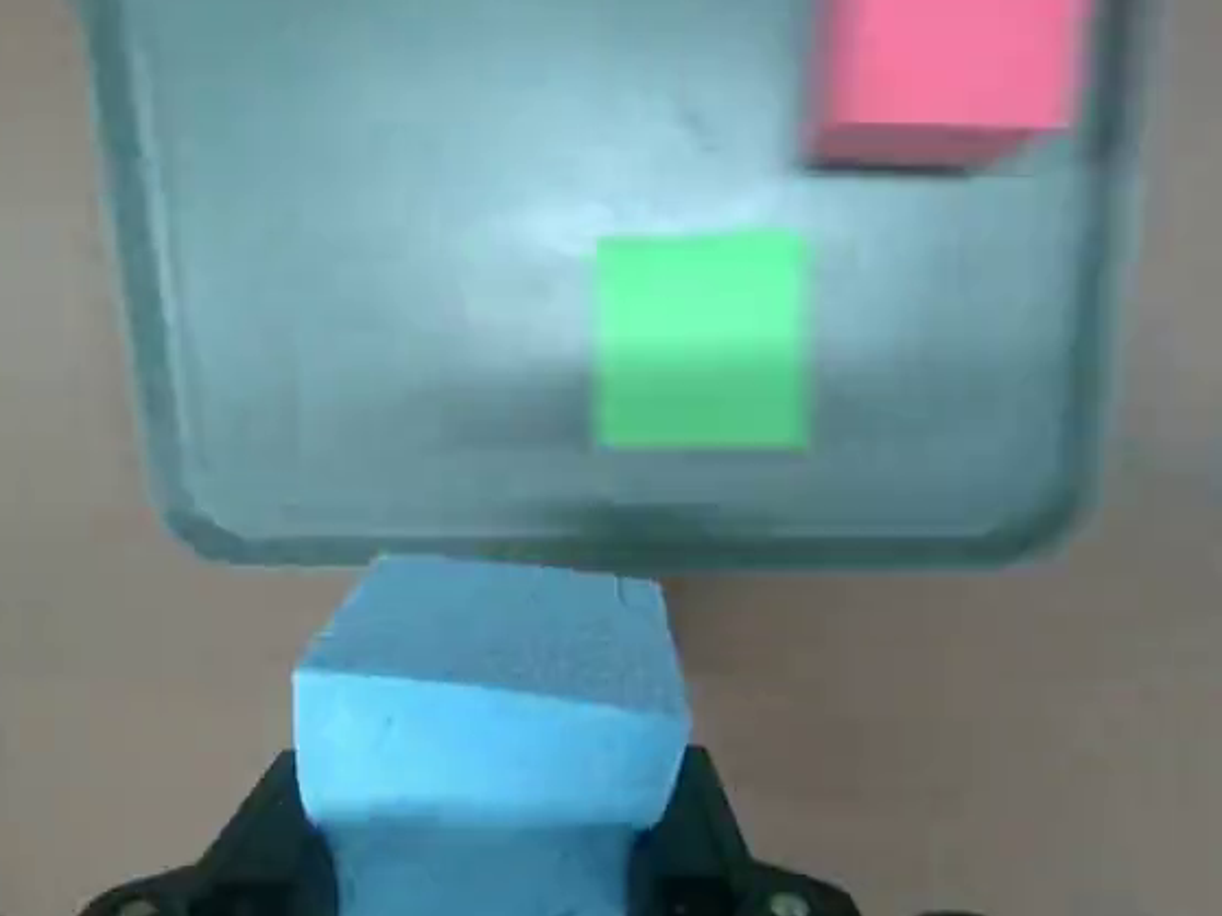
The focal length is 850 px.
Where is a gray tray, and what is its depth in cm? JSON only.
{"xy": [370, 267], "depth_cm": 31.8}
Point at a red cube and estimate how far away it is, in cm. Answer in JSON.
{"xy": [938, 71], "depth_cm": 22.3}
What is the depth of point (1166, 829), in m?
0.324
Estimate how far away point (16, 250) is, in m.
0.338
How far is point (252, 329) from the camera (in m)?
0.330
